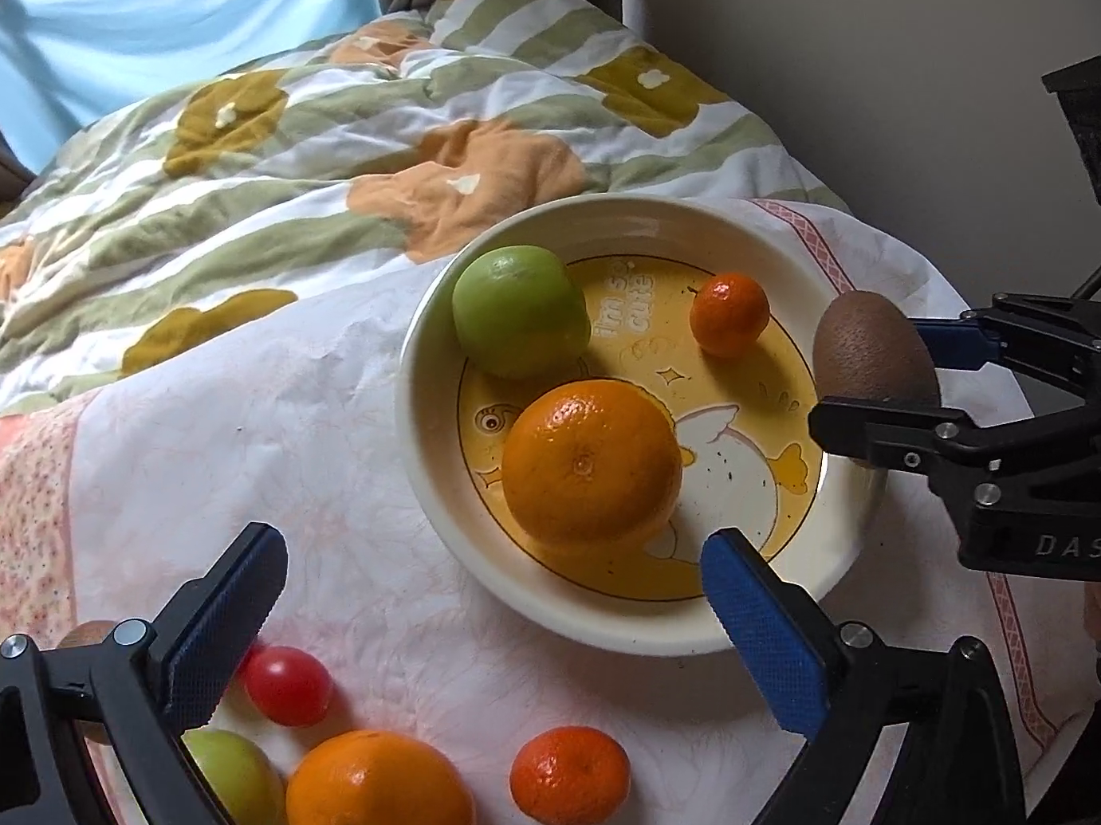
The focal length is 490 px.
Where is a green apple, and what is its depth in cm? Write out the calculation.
Location: (521, 320)
Endpoints: (456, 331), (581, 290)
Apparent size = √((581 − 456)² + (331 − 290)²) = 132 px
Physical size ≈ 4.8 cm
Depth = focal length × physical size / apparent size = 490 × 4.8 / 132 = 17.8 cm
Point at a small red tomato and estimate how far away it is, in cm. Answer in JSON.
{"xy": [287, 684], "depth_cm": 13.4}
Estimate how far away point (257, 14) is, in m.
0.869
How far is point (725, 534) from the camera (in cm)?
9.8
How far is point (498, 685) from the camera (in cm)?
15.2
